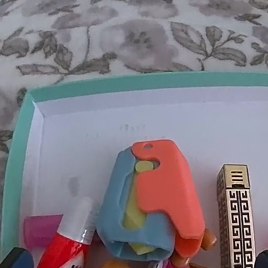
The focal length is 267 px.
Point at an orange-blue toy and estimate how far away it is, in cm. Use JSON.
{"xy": [150, 200], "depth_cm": 13.1}
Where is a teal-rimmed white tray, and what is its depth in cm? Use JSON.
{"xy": [15, 169], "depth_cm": 15.5}
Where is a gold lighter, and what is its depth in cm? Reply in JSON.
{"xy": [236, 234], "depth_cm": 13.6}
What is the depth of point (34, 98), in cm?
17.8
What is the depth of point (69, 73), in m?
0.218
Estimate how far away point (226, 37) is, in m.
0.234
